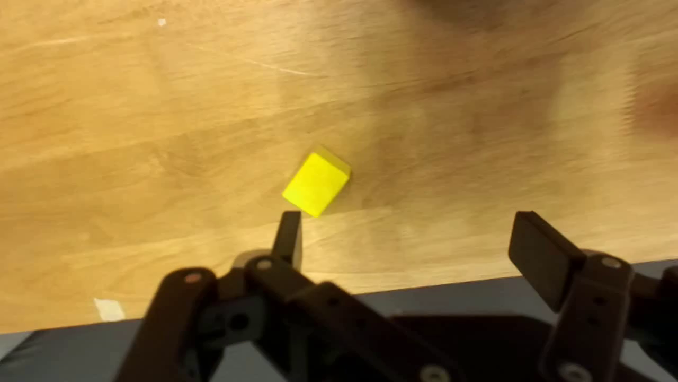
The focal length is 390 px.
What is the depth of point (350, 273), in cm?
29.1
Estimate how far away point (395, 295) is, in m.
0.296
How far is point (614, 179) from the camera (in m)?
0.240
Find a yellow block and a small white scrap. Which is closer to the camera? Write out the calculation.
Yellow block: at (316, 184), depth ≈ 24.1 cm
Small white scrap: at (109, 310), depth ≈ 33.7 cm
Comparison: 24.1 < 33.7
Answer: yellow block
